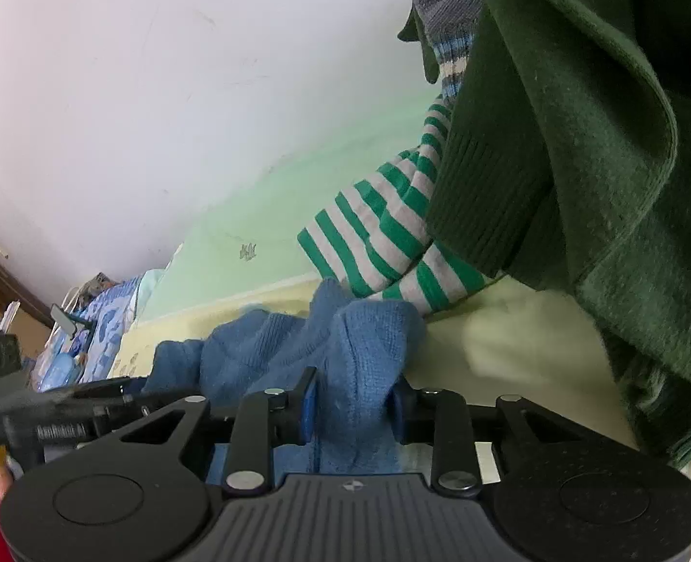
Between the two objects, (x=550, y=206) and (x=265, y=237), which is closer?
(x=550, y=206)

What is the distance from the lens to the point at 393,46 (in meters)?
0.295

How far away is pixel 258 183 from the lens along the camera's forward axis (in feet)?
1.520

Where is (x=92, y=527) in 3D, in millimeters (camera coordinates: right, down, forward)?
(-39, 37, 35)

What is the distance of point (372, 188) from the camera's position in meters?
0.216

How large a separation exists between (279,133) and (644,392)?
1.430 feet

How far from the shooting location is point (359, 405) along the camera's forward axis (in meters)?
0.108

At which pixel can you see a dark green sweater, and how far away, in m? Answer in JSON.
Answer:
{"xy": [598, 165], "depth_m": 0.071}

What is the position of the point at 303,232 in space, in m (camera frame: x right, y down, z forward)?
(-0.030, -0.035, 0.259)

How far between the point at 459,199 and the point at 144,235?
704mm

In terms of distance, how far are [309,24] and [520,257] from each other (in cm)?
31.4

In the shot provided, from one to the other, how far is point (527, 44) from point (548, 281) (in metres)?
0.089

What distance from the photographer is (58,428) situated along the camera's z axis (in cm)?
14.2

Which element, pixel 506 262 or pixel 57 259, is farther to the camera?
pixel 57 259

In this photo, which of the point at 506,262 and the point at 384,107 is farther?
the point at 384,107

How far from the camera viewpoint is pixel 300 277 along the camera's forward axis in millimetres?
267

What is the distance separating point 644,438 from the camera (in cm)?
7.9

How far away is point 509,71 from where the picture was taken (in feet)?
0.355
